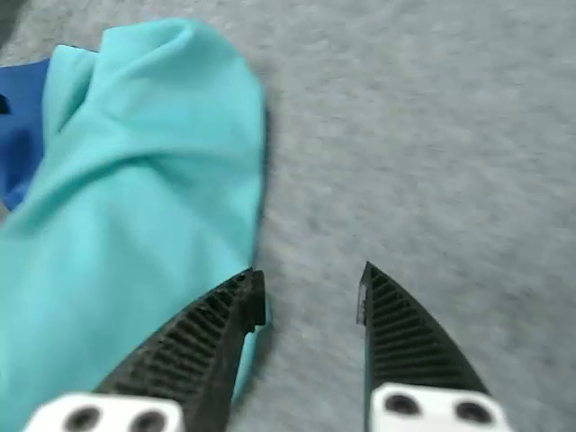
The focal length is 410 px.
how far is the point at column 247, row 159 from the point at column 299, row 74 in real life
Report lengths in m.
0.070 m
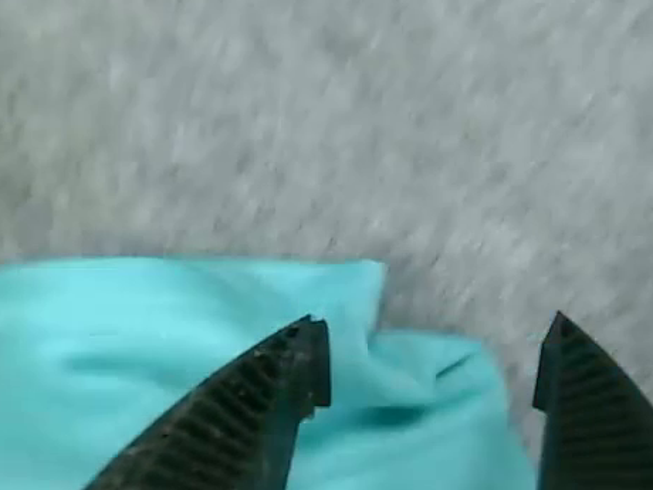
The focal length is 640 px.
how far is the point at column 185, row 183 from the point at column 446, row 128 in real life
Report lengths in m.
0.065 m
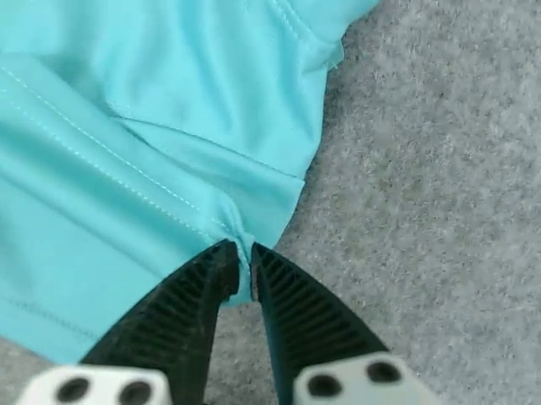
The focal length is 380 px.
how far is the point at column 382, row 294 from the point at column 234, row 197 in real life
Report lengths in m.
0.091 m
